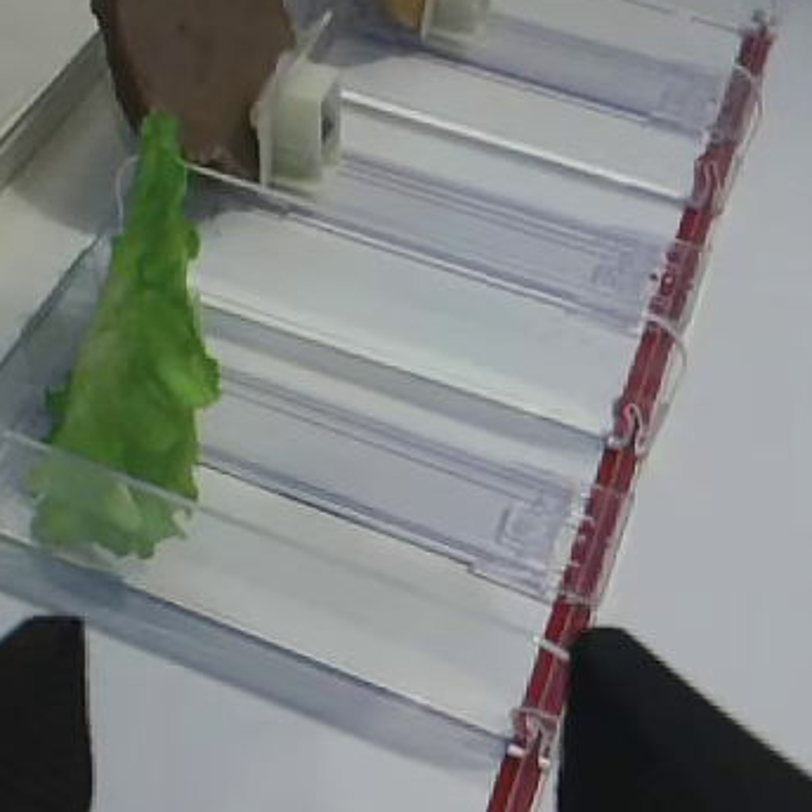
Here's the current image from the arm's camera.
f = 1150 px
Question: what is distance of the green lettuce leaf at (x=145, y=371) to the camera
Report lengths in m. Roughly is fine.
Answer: 0.27 metres

